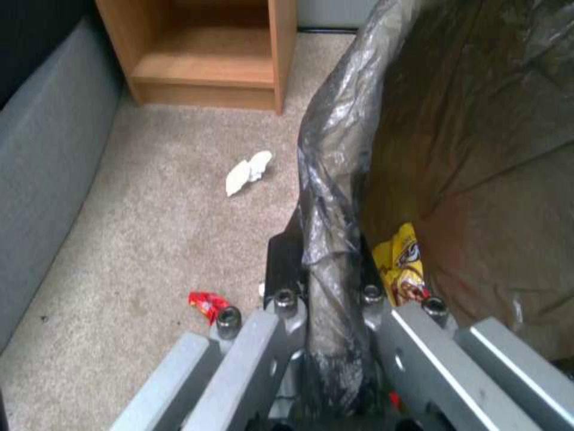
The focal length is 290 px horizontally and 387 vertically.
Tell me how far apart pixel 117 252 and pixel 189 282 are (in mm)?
168

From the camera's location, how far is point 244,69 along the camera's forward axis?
75.5cm

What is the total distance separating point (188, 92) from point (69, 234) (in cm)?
38.4

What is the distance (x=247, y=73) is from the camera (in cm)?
74.8

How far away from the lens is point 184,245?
23.37 inches

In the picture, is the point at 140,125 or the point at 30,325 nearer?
the point at 30,325

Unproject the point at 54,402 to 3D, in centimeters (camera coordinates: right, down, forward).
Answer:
(-35.8, 21.4, 44.6)

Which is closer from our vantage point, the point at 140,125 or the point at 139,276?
the point at 139,276

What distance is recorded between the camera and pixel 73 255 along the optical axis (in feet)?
1.902

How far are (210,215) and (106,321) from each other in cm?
24.0

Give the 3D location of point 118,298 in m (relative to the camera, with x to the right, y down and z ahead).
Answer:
(-0.311, 0.112, 0.538)

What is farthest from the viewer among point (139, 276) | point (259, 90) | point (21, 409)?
point (259, 90)

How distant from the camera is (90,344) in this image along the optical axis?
0.494 metres

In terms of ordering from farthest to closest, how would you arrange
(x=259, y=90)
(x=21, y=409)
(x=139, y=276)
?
(x=259, y=90) → (x=139, y=276) → (x=21, y=409)

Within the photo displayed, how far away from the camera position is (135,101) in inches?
32.61

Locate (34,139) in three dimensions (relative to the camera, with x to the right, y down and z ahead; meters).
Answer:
(-0.400, -0.094, 0.460)

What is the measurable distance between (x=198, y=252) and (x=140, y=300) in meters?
0.123

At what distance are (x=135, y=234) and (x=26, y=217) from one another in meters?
0.183

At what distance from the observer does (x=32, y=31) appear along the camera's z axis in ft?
1.545

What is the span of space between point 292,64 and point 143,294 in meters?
0.632

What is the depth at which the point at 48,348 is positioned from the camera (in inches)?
19.25

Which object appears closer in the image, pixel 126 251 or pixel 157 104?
pixel 126 251

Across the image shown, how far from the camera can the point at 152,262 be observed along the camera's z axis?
0.576 metres
